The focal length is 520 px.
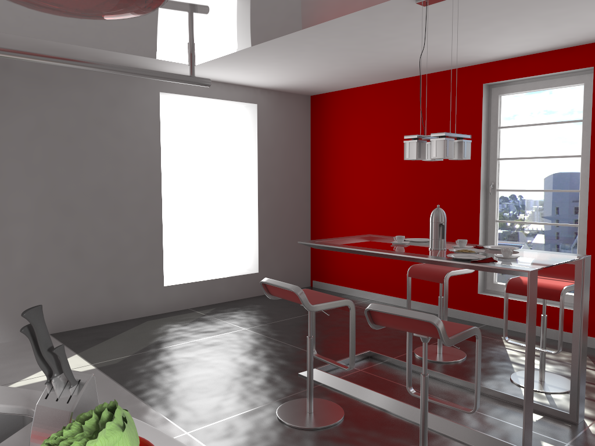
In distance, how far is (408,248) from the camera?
11.0 feet

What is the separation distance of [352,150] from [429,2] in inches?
125

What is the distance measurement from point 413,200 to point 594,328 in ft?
7.14

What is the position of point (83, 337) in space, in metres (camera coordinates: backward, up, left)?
(-4.80, -1.06, 2.00)

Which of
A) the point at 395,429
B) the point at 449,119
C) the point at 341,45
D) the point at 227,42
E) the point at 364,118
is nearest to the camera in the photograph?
the point at 227,42

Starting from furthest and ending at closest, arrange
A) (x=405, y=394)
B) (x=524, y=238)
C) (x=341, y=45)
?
(x=524, y=238) → (x=341, y=45) → (x=405, y=394)

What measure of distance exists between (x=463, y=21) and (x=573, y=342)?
2.33 meters

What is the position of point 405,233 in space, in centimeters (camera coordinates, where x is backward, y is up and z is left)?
(-588, -12, -124)

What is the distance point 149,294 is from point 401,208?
2.97m

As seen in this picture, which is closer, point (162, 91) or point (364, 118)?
point (162, 91)

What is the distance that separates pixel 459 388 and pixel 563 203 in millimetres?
2167

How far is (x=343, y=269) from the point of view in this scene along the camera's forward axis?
21.8 feet

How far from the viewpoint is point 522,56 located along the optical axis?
15.7 feet

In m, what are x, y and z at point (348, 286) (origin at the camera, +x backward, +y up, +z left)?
(-6.60, -0.81, -0.65)

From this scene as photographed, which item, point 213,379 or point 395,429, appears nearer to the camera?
point 395,429

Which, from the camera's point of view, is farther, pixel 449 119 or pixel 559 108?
pixel 449 119

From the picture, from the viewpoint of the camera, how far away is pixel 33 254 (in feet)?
15.6

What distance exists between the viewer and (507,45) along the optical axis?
440 cm

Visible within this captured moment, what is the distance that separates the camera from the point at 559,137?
4.70 m

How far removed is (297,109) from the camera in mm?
6798

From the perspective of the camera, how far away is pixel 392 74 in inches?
219

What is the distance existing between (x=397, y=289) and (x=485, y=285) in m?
1.04

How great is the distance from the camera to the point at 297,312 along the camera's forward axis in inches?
224
